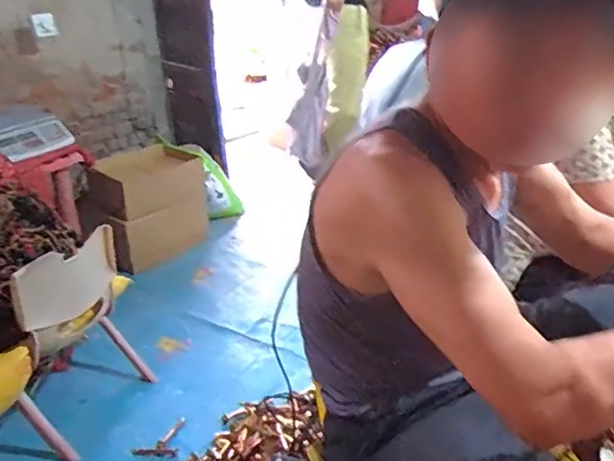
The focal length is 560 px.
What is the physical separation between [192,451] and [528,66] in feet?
3.961

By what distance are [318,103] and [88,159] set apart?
0.985 metres

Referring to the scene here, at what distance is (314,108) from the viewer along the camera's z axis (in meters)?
2.458

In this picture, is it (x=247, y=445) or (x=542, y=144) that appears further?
(x=247, y=445)

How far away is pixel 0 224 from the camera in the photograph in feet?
4.309

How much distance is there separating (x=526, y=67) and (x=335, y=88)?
7.191 feet

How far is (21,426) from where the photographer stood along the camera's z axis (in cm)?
145.6

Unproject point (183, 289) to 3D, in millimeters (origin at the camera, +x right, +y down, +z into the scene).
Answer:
(-452, 215, 2058)

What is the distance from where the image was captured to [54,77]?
2337mm

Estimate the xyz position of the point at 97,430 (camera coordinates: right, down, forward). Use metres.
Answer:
(-0.586, 0.560, 1.575)

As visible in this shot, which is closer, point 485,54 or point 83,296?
point 485,54

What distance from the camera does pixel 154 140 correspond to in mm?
2489

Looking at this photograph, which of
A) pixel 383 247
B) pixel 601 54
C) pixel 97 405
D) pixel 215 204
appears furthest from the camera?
pixel 215 204

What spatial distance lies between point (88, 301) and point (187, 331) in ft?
1.797

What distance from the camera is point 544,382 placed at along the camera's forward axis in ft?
1.793

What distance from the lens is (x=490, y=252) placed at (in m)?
0.780

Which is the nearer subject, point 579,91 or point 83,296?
point 579,91

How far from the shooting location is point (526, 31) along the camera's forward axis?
54.8 centimetres

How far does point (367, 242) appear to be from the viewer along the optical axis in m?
0.666

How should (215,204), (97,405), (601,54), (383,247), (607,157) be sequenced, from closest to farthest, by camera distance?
1. (601,54)
2. (383,247)
3. (607,157)
4. (97,405)
5. (215,204)

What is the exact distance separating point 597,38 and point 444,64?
15.7 centimetres

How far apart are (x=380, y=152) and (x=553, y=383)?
11.96 inches

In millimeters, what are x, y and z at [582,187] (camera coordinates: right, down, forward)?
(649, -102, 1320)
